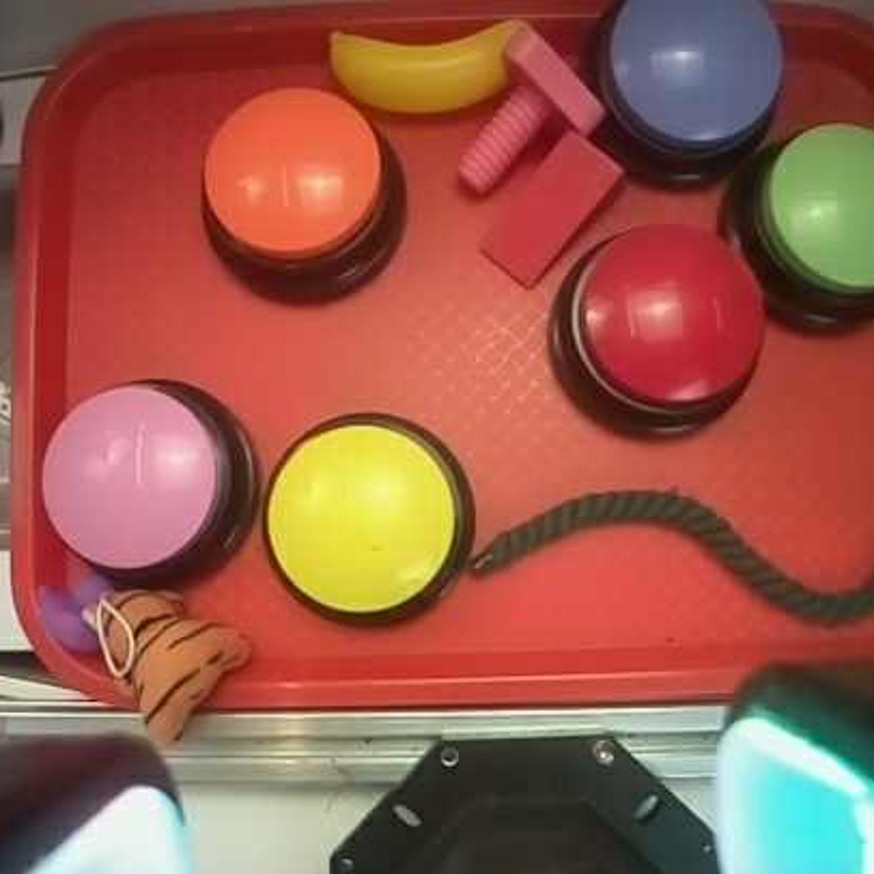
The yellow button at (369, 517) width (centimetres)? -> Maybe 8.2 centimetres.
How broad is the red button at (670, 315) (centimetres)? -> The red button at (670, 315): about 7.6 centimetres.
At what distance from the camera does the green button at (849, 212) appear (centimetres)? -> Looks like 27.4 centimetres.
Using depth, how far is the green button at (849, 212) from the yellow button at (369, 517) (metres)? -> 0.226 metres or so.
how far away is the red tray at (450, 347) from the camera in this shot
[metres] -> Depth: 0.303 metres.
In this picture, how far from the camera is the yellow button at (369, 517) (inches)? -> Roughly 10.4 inches.
